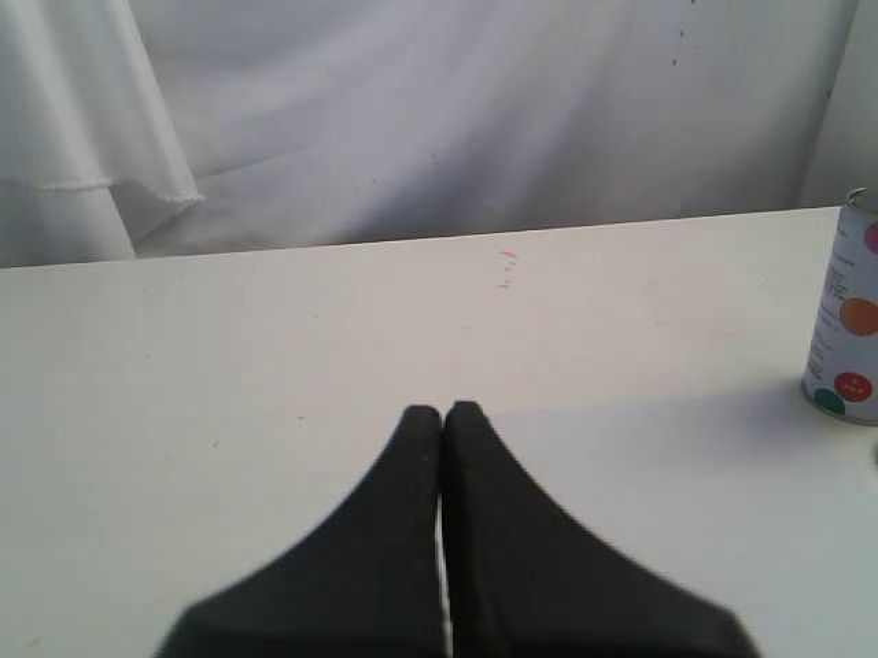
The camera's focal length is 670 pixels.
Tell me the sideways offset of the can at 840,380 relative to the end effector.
Approximately 243 mm to the right.
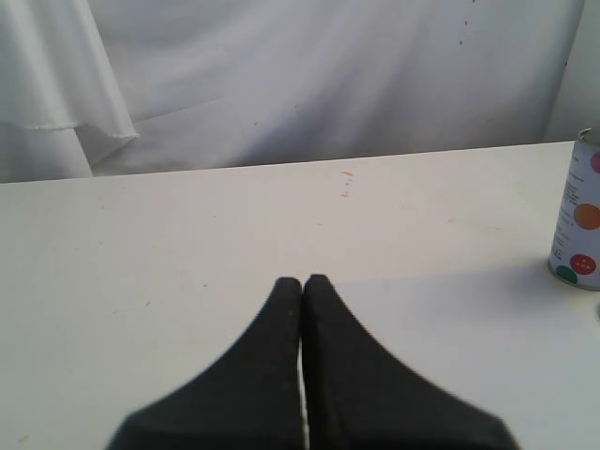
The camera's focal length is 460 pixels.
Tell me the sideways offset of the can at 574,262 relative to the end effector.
Approximately 243 mm to the right.
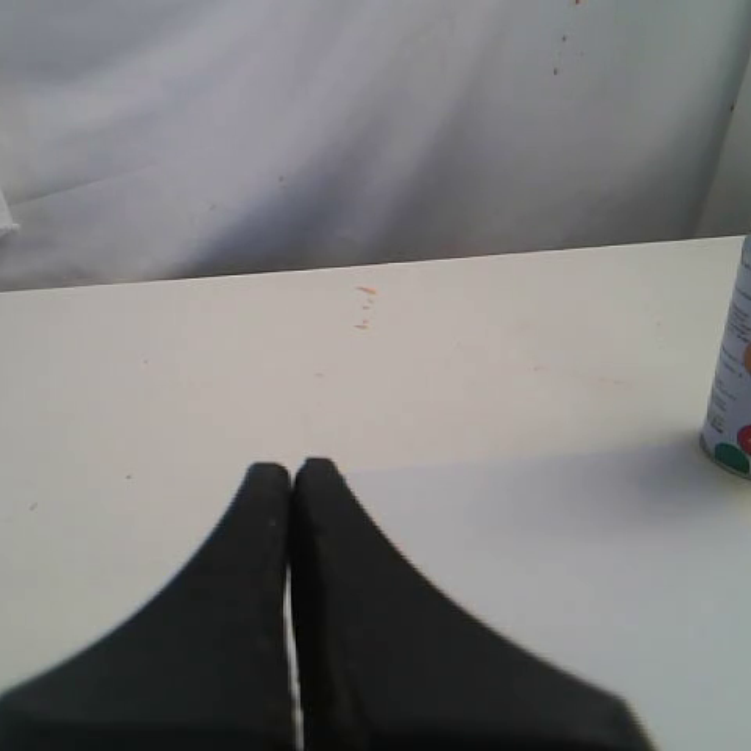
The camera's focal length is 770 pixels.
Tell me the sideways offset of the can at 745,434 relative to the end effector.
Approximately 243 mm to the right.
